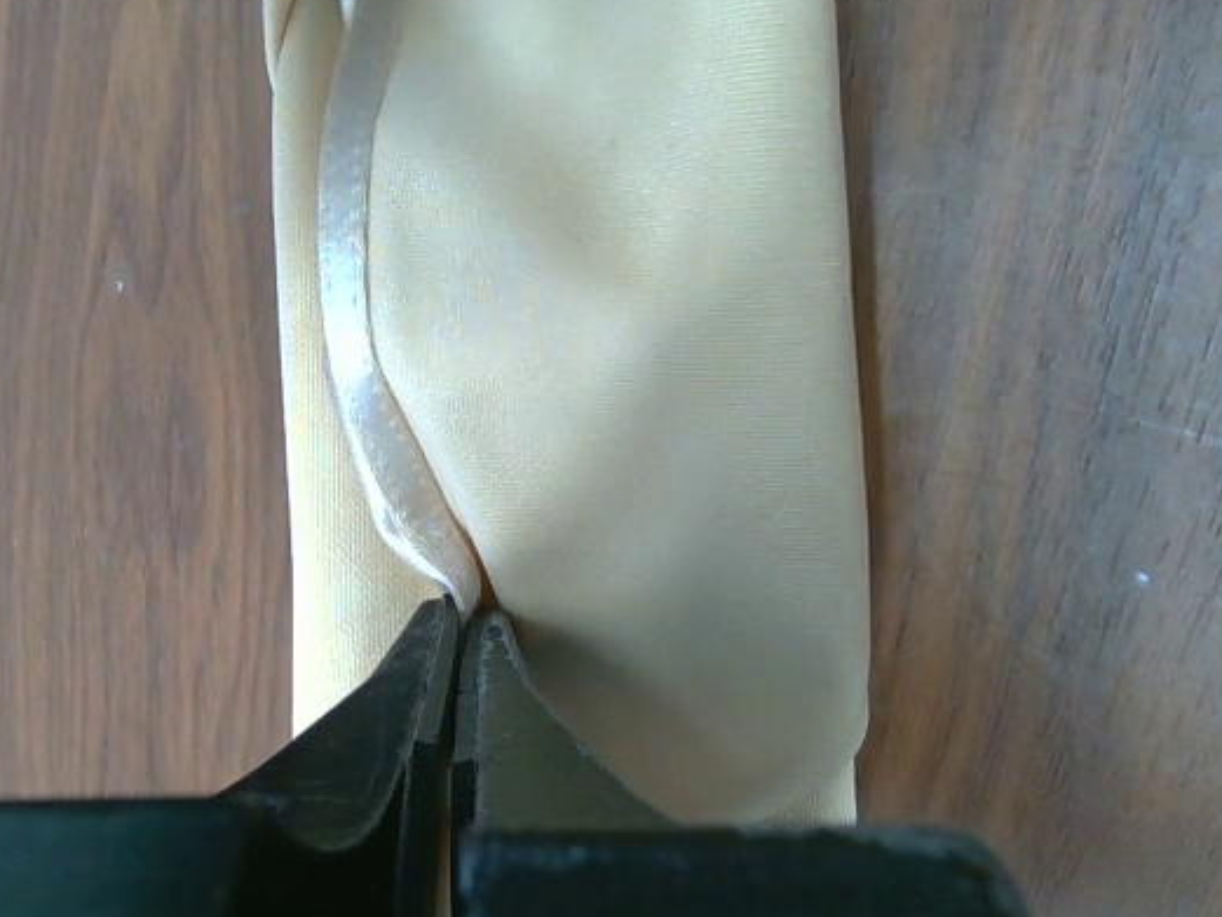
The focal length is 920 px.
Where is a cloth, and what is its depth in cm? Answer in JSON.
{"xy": [608, 296], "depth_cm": 13.1}
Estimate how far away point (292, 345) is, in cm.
15.6
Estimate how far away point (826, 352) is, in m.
0.123
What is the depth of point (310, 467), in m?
0.157
